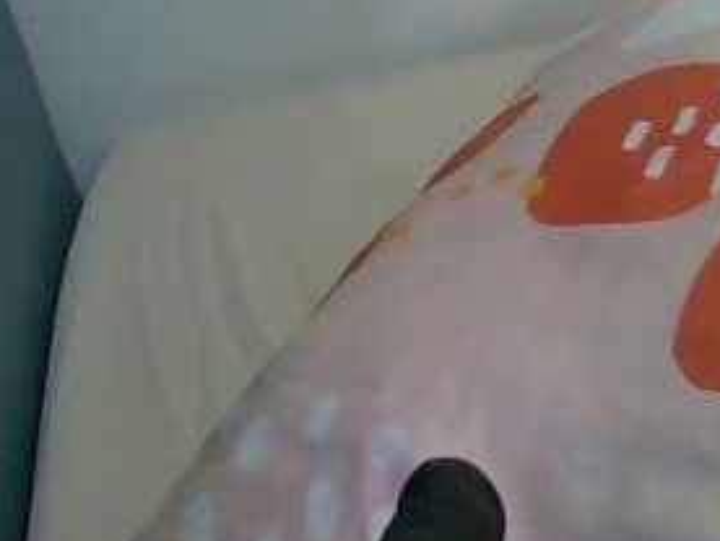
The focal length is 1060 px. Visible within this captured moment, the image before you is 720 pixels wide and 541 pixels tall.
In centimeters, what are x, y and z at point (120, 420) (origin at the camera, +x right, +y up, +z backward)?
(-9.9, -6.4, -47.2)

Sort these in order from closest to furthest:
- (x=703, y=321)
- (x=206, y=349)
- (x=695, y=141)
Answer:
1. (x=703, y=321)
2. (x=695, y=141)
3. (x=206, y=349)

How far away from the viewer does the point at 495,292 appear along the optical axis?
0.843 feet

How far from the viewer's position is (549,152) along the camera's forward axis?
29.9 cm

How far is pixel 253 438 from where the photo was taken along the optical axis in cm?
26.4

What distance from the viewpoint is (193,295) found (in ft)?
1.77

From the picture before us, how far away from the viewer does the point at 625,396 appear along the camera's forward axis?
8.65 inches

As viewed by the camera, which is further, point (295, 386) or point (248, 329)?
point (248, 329)

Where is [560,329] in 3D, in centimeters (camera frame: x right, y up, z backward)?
(4.5, -1.3, -24.0)

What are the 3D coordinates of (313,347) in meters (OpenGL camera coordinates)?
(-0.011, -0.019, -0.274)

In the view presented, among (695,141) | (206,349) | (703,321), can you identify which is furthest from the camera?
(206,349)

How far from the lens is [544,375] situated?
232 millimetres

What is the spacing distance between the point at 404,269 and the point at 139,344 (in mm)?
259

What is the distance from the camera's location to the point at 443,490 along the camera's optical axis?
0.10 m

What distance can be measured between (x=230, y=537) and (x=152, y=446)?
20.7 centimetres

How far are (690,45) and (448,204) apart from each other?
95 mm

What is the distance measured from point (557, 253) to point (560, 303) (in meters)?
0.02

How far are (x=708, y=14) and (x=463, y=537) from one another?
0.957ft

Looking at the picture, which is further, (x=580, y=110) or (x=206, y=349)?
(x=206, y=349)

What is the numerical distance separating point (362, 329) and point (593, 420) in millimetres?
69

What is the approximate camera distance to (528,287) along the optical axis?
25.4cm

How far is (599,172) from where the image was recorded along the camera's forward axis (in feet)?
0.92
